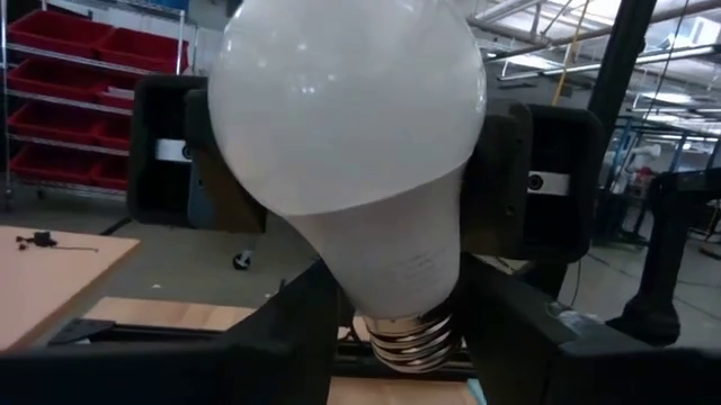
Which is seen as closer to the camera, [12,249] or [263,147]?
[263,147]

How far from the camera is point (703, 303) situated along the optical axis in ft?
10.68

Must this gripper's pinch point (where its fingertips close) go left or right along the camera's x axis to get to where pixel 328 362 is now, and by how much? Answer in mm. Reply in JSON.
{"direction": "left", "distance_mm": 18}

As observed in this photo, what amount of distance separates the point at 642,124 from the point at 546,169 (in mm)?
5375

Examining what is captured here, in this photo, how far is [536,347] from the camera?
0.06 m

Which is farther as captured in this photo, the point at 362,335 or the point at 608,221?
the point at 608,221

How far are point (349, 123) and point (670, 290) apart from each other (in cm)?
83.0

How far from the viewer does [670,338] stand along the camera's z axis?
65.4cm

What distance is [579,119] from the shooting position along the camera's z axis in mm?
144

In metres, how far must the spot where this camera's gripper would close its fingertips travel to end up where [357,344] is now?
0.57

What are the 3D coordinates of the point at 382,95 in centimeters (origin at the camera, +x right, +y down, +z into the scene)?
(0.3, -1.9, 6.4)

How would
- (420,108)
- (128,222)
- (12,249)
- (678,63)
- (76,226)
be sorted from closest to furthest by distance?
(420,108)
(12,249)
(76,226)
(128,222)
(678,63)

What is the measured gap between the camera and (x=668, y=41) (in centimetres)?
368.8

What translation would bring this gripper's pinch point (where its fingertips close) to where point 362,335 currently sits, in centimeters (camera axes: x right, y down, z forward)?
(-1.2, 21.8, 55.5)

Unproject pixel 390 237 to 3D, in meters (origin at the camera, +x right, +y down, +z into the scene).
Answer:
(0.005, 0.006, 0.074)

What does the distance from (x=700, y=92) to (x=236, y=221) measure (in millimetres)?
5778

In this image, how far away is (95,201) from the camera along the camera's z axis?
3306 mm

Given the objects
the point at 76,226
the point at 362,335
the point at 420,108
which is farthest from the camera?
the point at 76,226

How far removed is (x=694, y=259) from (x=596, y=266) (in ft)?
4.24

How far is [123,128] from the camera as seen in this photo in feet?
9.71

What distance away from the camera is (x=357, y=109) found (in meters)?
0.06

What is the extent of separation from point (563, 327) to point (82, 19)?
12.774ft

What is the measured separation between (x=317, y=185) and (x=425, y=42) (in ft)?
0.11

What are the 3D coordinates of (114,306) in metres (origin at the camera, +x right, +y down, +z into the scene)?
(-0.441, 0.179, 0.640)

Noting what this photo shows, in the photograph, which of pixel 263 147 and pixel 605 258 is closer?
pixel 263 147

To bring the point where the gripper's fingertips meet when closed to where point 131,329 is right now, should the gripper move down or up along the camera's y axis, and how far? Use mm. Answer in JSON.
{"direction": "down", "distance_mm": 175}

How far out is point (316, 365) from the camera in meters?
0.07
